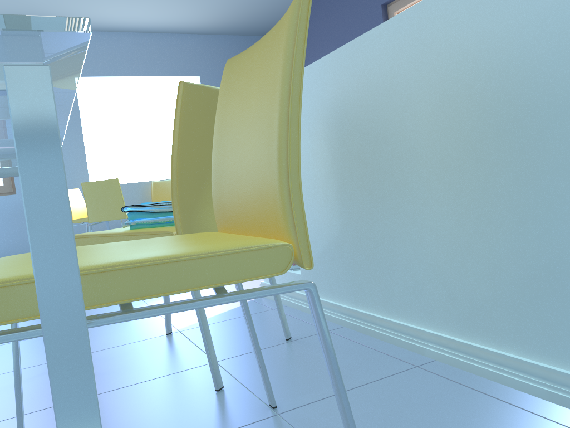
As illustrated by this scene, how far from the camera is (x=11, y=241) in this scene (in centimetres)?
535

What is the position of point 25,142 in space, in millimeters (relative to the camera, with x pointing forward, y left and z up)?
(370, 195, 53)

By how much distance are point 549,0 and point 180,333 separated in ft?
4.47

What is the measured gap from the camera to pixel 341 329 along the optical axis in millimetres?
1470

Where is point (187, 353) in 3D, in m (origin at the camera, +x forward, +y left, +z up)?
(1.42, 0.28, -0.40)

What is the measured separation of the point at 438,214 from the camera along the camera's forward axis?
3.59 ft

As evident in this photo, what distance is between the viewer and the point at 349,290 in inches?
57.7

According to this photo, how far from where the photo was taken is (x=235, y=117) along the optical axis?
855 millimetres

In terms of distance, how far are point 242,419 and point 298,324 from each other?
63 cm

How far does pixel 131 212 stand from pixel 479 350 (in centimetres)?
88

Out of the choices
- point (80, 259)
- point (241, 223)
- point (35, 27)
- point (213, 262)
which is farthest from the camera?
point (241, 223)

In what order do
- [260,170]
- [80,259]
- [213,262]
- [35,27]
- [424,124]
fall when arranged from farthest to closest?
[424,124]
[260,170]
[80,259]
[213,262]
[35,27]

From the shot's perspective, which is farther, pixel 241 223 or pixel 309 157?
pixel 309 157

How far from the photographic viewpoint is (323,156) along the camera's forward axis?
4.92ft

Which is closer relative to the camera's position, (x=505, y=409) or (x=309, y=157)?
(x=505, y=409)

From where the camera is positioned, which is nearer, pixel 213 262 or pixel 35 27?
pixel 35 27

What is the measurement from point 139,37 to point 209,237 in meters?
5.81

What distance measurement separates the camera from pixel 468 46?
96 centimetres

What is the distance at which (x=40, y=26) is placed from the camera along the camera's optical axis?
373mm

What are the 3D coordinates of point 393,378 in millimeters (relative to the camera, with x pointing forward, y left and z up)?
(1074, -236, -357)

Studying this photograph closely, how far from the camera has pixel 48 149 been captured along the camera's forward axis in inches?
14.8

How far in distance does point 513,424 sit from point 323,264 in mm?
822

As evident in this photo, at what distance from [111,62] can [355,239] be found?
5.28 metres
